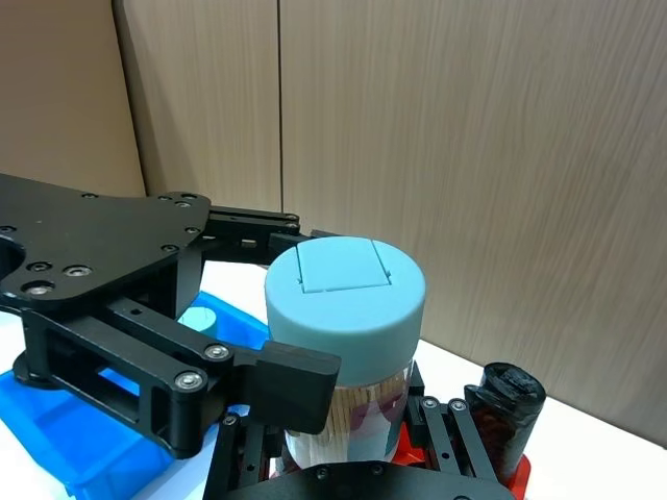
**Question:** Using depth, how far is the spot at (16,304) from the spot at (370,72) in m?
**Answer:** 0.487 m

**Question:** I want to know how far the spot at (594,148) is from the camera. [m]
**Answer:** 0.394 m

**Question:** What's the z-distance of the spot at (334,446) from the camera in m?
**Answer:** 0.128 m

